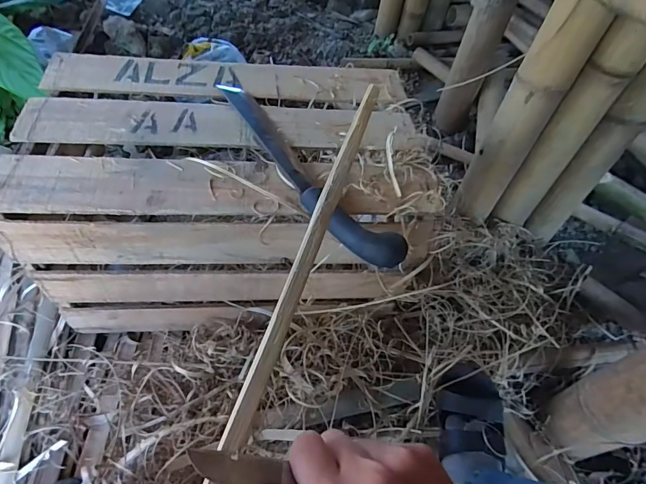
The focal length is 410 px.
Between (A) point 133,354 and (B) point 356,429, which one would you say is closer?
(B) point 356,429

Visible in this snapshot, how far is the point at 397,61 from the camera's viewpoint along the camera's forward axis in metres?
1.39

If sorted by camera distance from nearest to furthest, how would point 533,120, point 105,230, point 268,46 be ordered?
1. point 105,230
2. point 533,120
3. point 268,46

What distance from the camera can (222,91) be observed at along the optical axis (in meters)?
0.64

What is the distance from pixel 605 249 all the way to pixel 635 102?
1.627 feet

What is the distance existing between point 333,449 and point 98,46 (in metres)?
1.47

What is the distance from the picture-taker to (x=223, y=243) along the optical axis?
54.4cm

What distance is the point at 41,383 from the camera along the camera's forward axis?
26.11 inches

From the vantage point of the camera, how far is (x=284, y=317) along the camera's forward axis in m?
0.26

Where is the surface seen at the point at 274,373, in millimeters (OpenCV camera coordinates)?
(-82, 219, 668)

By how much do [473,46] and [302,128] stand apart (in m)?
0.73

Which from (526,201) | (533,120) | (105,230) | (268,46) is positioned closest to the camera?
(105,230)

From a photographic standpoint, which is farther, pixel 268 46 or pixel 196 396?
pixel 268 46

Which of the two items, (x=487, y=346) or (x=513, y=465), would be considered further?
(x=487, y=346)

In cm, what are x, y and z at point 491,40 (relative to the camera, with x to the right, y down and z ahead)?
(42.0, -51.1, 107.9)

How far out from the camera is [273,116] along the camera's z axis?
0.62 m

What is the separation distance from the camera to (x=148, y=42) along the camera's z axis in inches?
52.18

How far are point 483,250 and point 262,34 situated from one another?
109.0cm

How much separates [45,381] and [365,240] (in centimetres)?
62.4

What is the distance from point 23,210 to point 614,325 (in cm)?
106.3

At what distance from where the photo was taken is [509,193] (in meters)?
0.89

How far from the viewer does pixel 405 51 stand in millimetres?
1430

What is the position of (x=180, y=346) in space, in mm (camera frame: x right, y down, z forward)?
(-262, 192, 717)
